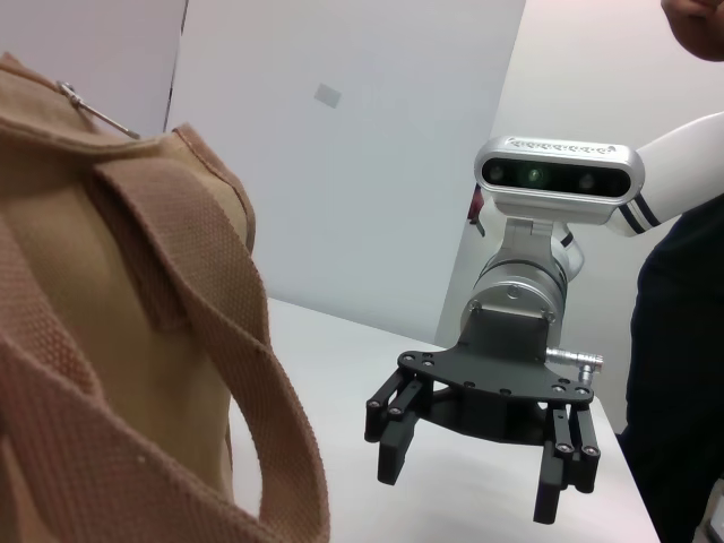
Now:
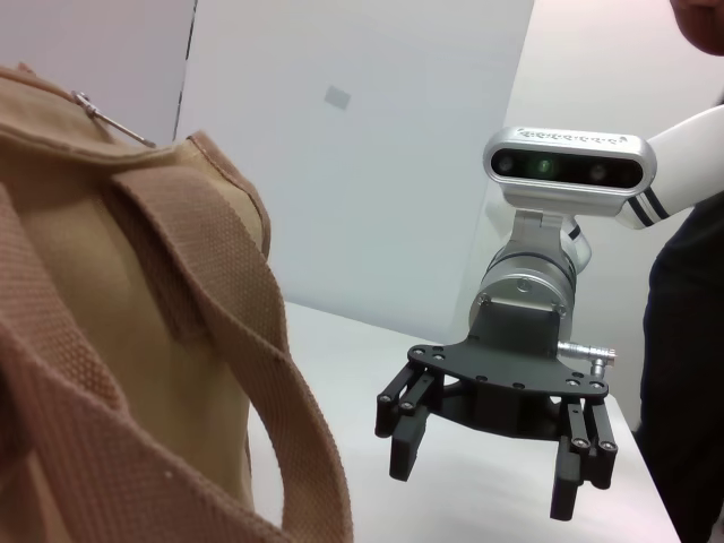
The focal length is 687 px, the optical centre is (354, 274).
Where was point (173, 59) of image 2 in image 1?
[165, 56]
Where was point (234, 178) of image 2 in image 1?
[219, 171]
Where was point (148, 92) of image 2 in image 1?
[139, 88]
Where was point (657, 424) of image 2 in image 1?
[641, 428]
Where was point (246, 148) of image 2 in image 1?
[236, 146]
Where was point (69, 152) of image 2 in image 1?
[50, 139]
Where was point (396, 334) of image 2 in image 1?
[387, 334]
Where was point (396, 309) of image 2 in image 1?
[385, 309]
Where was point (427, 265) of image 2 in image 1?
[416, 265]
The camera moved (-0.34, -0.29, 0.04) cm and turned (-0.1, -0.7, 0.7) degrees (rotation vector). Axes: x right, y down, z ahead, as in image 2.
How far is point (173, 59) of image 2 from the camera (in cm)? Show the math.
In image 1: (165, 56)
Lens distortion: small
With the camera's turn undone = (165, 56) rotated by (0.1, 0.7, -0.7) degrees = (171, 58)
Parallax in x = 171 − 173 = -2 px, too small to triangulate
Depth by eye ≈ 89.5 cm
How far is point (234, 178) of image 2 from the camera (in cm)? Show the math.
In image 1: (219, 171)
Lens distortion: small
With the camera's turn undone = (219, 171) rotated by (0.1, 0.7, -0.7) degrees = (226, 172)
Parallax in x = 226 − 234 = -8 px, too small to triangulate
Depth by eye ≈ 30.0 cm
